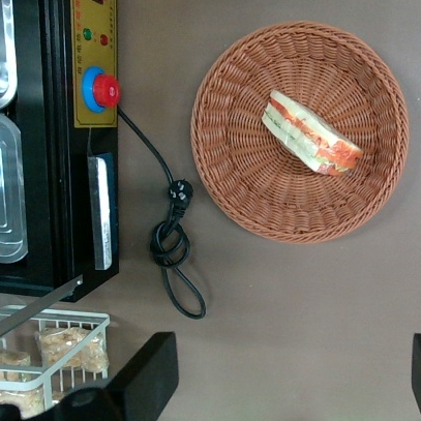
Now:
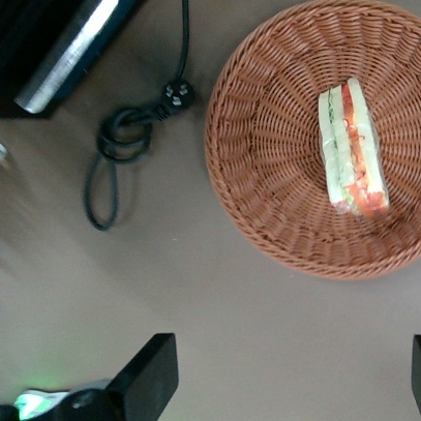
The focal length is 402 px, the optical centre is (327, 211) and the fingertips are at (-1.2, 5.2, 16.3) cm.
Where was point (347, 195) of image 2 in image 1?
[321, 159]
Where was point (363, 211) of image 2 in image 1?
[345, 164]
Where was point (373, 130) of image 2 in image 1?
[308, 110]
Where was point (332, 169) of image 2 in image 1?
[300, 152]
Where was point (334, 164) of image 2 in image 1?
[299, 149]
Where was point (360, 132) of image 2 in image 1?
[300, 118]
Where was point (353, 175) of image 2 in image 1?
[314, 144]
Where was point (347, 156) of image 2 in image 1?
[302, 137]
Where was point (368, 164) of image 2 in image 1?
[318, 131]
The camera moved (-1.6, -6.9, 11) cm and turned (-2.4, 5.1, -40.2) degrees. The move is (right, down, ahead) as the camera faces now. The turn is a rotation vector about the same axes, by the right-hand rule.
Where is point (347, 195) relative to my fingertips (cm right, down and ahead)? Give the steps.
Match in image 1: (321, 159)
Lens distortion: small
Corrected for the turn = (321, 159) rotated by (2.4, -5.1, 40.2) degrees = (329, 139)
Parallax in y = 139 − 195 = -56 px
Pixels from centre = 139 − 211 = -72 px
Depth = (focal length × move down − pixels from centre × move ahead) / parallax = (402 × (-6.9) − (-72) × 11) / (-56) = (-2773.8 − (-792)) / (-56) = -1981.8 / (-56) = 35.4 cm
Right of the camera = (x − centre x) × depth / focal length = (347 − 327) × 35.4 / 402 = 1.8 cm
Down from the camera = (y − centre y) × depth / focal length = (195 − 211) × 35.4 / 402 = -1.4 cm
From the fingertips = (right, down, depth) − fingertips = (1.8, -1.4, 35.4) − (-1.2, 5.2, 16.3) = (3.0, -6.6, 19.1) cm
Between the fingers? no
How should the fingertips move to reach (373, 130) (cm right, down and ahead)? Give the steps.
Match in image 1: (308, 110)
Lens distortion: small
Corrected for the turn = (308, 110) rotated by (2.4, -5.1, 40.2) degrees = (351, 93)
Parallax in y = 93 − 130 = -37 px
Pixels from centre = 93 − 211 = -118 px
Depth = (focal length × move down − pixels from centre × move ahead) / parallax = (402 × (-6.9) − (-118) × 11) / (-37) = (-2773.8 − (-1298)) / (-37) = -1475.8 / (-37) = 39.9 cm
Right of the camera = (x − centre x) × depth / focal length = (373 − 327) × 39.9 / 402 = 4.6 cm
Down from the camera = (y − centre y) × depth / focal length = (130 − 211) × 39.9 / 402 = -8.0 cm
From the fingertips = (right, down, depth) − fingertips = (4.6, -8.0, 39.9) − (-1.2, 5.2, 16.3) = (5.8, -13.2, 23.6) cm
Between the fingers? no
